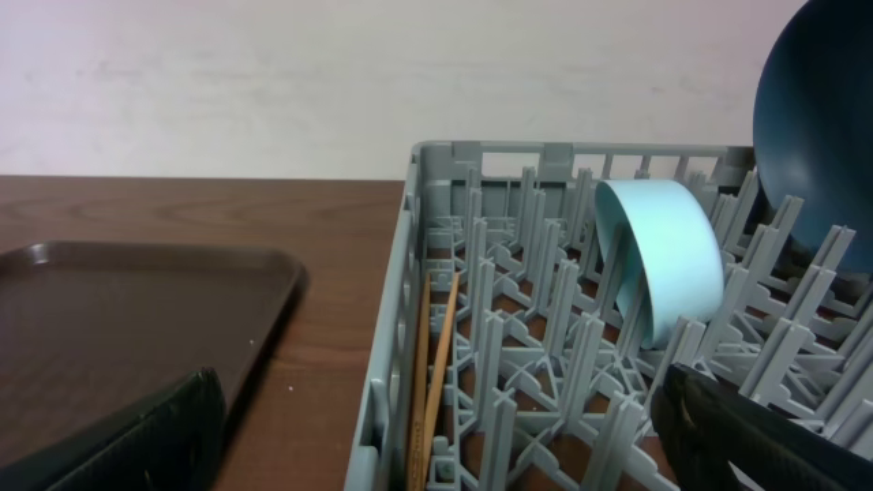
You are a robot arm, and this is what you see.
Still short of the pale blue bowl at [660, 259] after the jaws advance 8 cm straight ahead? -> Yes
Which is closer to the end-of-arm tool, the grey rack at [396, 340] or the chopsticks? -> grey rack
I need to center on the large brown serving tray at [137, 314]. Shift left or right? -> left
Tell me whether the pale blue bowl is left or right of the end effector. -> right
How far in the gripper's pointing direction does the large brown serving tray lie beyond the fingertips (cm)? Number only. -> 23.4
